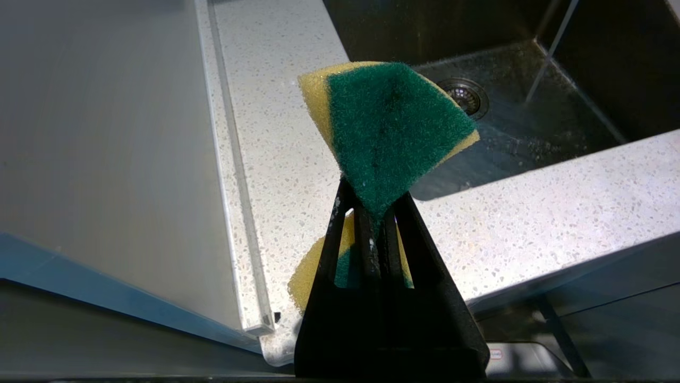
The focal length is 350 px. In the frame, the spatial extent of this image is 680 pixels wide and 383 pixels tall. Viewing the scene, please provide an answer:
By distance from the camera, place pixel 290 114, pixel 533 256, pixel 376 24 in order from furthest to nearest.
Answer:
1. pixel 376 24
2. pixel 290 114
3. pixel 533 256

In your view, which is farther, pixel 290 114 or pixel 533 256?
pixel 290 114

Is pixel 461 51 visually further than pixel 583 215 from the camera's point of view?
Yes

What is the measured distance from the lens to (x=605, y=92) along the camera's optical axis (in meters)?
0.650

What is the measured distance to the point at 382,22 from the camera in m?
0.632

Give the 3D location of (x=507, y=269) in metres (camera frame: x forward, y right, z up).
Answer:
(0.304, 0.147, -0.065)

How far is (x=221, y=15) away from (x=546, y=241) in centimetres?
51.7

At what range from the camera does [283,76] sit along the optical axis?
0.444 m

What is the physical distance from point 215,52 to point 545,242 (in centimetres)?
44.5

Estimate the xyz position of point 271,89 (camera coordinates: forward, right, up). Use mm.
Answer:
(433, -87, 135)

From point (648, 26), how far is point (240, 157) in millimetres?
683

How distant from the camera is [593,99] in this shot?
677 mm

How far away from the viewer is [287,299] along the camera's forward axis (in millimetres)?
302

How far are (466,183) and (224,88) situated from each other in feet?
1.359

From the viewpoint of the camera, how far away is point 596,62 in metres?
0.658

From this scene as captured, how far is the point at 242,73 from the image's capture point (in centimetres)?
45.0

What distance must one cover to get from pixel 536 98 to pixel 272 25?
0.538m

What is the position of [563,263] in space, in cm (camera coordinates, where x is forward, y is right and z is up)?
(30.6, 19.9, -6.0)

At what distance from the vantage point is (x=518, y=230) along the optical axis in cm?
32.1

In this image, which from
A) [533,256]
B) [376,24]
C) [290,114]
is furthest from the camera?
[376,24]

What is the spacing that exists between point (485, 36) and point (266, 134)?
57.0 centimetres

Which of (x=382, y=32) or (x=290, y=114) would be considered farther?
(x=382, y=32)

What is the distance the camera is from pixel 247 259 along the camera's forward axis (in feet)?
1.005
